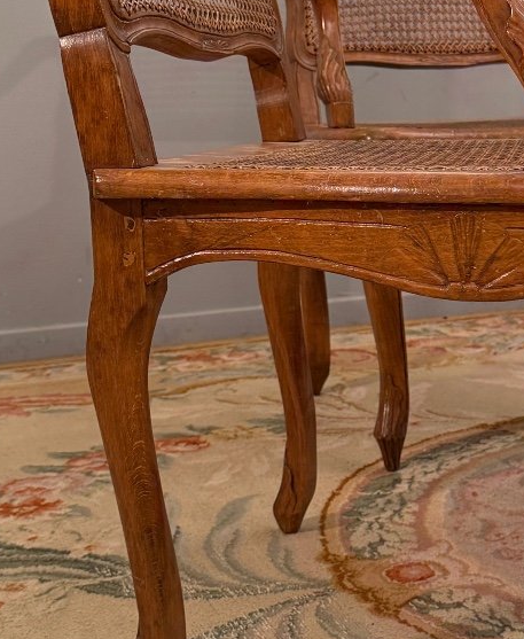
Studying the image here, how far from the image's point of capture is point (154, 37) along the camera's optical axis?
3.34 ft

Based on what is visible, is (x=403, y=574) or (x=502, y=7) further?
(x=403, y=574)

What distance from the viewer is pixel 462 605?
4.07ft

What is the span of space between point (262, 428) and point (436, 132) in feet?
1.98

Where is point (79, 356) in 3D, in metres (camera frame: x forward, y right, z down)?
(2.55, -0.39, 0.08)

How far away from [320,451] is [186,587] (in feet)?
1.63

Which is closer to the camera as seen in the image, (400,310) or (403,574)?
(403,574)

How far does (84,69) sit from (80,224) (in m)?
1.61

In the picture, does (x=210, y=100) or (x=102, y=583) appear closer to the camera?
(x=102, y=583)

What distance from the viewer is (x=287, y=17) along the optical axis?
2.08 m

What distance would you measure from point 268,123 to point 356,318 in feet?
4.72

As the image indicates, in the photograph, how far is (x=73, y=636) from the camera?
1.22m

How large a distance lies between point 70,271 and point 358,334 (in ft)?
2.17

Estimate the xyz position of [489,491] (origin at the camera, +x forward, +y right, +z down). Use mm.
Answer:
(1561, 310, 233)

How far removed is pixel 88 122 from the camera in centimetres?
93

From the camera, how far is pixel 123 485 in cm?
99

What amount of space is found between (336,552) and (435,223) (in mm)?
648

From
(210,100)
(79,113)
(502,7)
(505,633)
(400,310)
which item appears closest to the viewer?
(502,7)

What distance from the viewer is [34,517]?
61.5 inches

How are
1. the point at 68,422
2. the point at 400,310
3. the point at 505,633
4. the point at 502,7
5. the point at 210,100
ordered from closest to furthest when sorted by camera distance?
the point at 502,7, the point at 505,633, the point at 400,310, the point at 68,422, the point at 210,100

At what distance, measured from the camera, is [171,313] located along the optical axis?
2.62 metres

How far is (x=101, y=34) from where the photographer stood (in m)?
0.91

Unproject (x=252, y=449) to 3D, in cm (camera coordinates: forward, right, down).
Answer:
(179, -1, 20)
